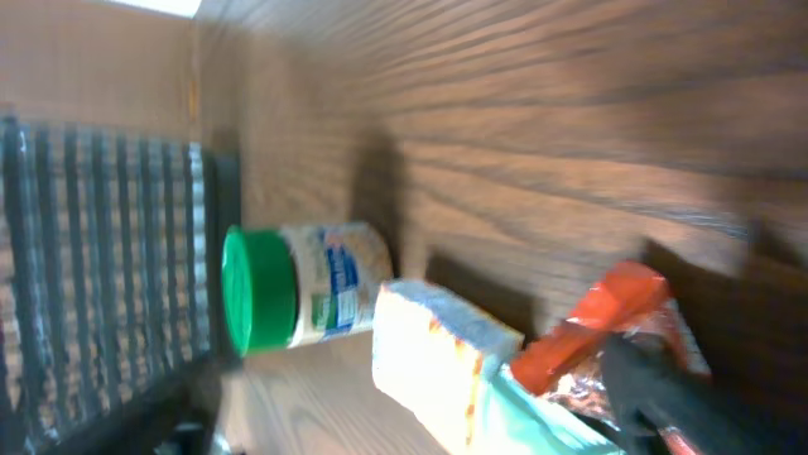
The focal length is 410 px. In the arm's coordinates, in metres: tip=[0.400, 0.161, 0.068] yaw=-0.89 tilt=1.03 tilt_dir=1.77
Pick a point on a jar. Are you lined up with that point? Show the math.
Jar: pixel (304, 272)
Spot straight below the gripper: (551, 337)
Offset right in the image ≈ -0.122 m
Offset up in the image ≈ 0.009 m
Image right, in the arm's axes = (cos(yaw), sin(yaw)) = (cos(-0.89), sin(-0.89)) = (0.629, -0.777)
Image up, in the arm's axes = (-sin(yaw), cos(yaw)) = (0.777, 0.629)
Move = offset right × image right + offset up × image up = -0.122 × (0.629, -0.777) + 0.009 × (0.777, 0.629) = (-0.070, 0.100) m
New position = tip + move = (0.400, 0.161) + (-0.070, 0.100) = (0.330, 0.261) m
Length of the move = √((-0.070)² + 0.100²) = 0.122 m
Lined up (within 0.02 m)? 0.122 ≥ 0.02, so no
